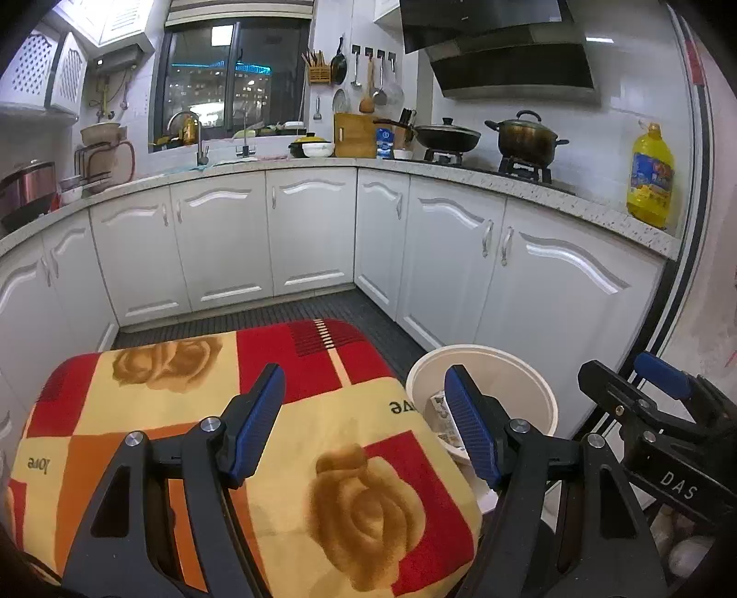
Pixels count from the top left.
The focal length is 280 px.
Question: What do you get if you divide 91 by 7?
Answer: Dividing 91 by 7 gives 13.

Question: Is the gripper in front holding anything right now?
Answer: No, nothing

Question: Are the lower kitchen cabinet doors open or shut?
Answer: The lower cabinet doors are shut.

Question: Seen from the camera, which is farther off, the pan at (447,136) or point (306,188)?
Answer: point (306,188)

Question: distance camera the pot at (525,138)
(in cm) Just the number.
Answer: 71.3

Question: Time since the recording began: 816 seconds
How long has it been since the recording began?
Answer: 816 seconds

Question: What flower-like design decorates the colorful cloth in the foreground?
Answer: Large brown roses

